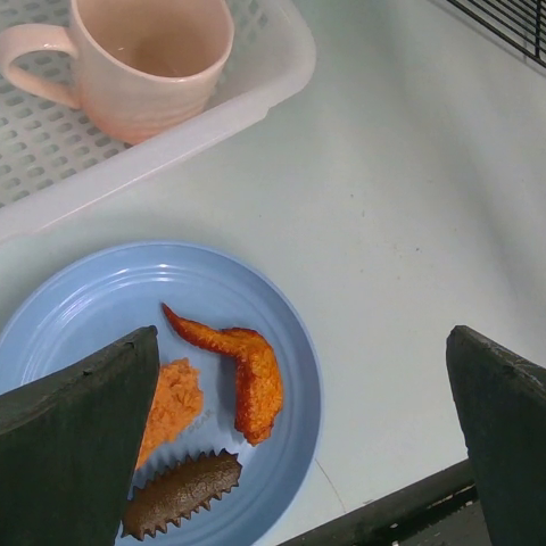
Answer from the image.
If the mug were knocked straight sideways toward the farther of the photo's left and right edges, which edge would it head for, left or right?
right
Suppose the arm on whichever side of the frame is closer handles the mug. Is that the right-side arm?
no
